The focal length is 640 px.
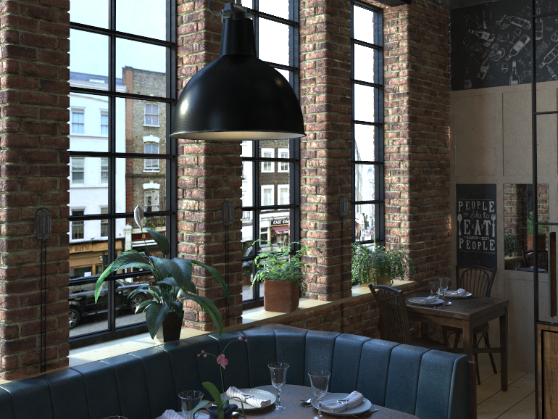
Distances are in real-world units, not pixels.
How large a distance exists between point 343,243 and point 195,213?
1442mm

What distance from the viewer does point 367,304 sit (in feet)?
16.6

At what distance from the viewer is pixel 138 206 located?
11.1 ft

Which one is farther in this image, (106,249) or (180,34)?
(180,34)

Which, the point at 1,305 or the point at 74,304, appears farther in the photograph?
the point at 74,304

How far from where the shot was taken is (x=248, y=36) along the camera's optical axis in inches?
93.8

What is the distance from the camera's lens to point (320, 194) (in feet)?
15.3

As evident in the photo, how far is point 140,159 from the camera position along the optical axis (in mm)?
3671

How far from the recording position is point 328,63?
4.60 meters

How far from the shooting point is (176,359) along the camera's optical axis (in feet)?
10.9

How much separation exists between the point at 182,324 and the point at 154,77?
148cm

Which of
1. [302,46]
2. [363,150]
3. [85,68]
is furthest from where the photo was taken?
[363,150]

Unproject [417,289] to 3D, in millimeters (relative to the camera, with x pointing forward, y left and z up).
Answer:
(5706, -1198, -691)

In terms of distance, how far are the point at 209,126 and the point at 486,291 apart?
4262 millimetres

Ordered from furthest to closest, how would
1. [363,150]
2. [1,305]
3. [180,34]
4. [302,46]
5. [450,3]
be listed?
[450,3]
[363,150]
[302,46]
[180,34]
[1,305]

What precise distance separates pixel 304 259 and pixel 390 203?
127 cm

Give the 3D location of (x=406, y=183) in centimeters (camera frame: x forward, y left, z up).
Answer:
(559, -110, 23)

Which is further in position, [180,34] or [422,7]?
[422,7]

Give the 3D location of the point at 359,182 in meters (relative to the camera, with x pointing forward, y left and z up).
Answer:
(5.48, -0.68, 0.23)

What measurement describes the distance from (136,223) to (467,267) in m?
3.45

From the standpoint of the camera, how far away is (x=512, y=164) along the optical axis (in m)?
5.80

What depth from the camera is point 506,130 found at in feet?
19.1

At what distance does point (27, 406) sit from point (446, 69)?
15.7ft
